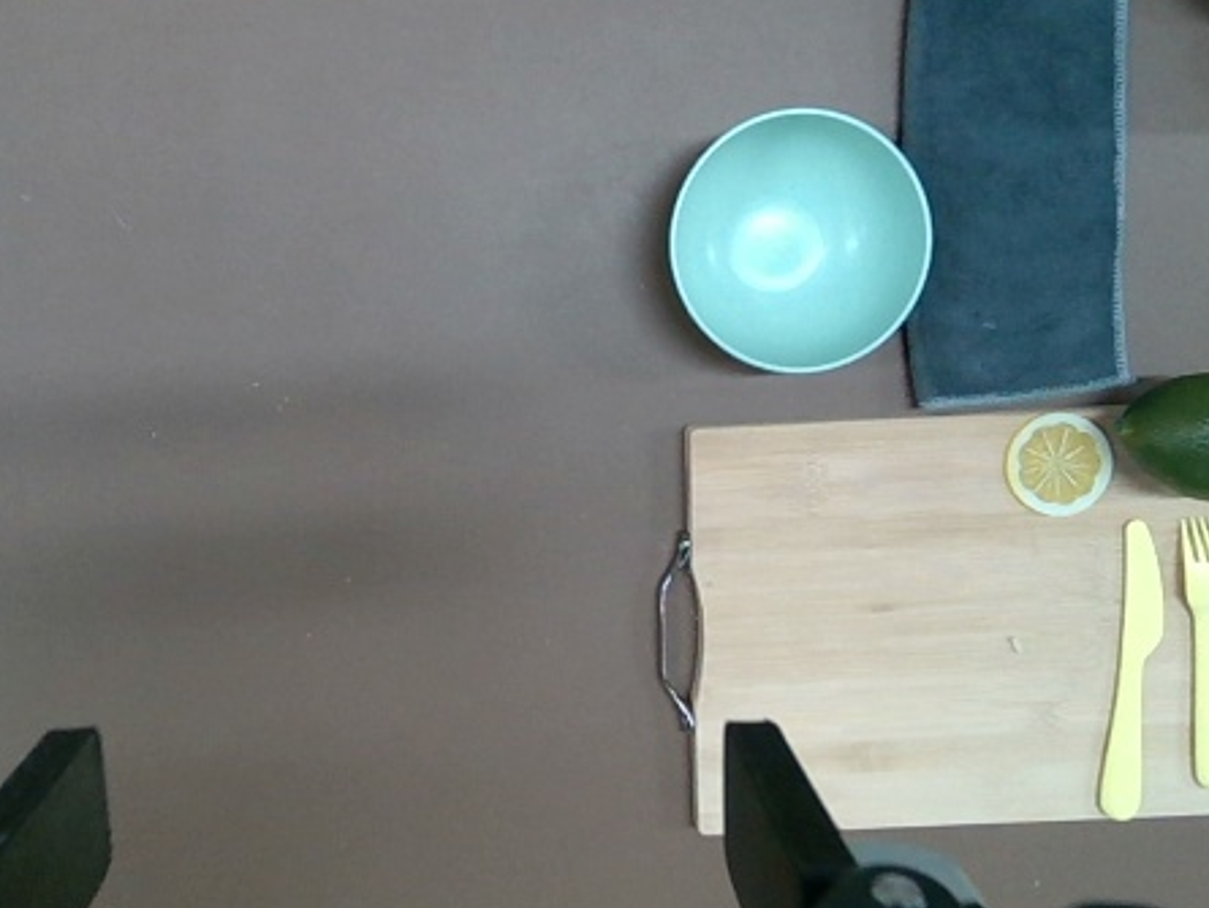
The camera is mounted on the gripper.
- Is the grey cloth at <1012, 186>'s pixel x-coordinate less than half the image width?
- no
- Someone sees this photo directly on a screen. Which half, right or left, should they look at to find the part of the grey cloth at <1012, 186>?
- right
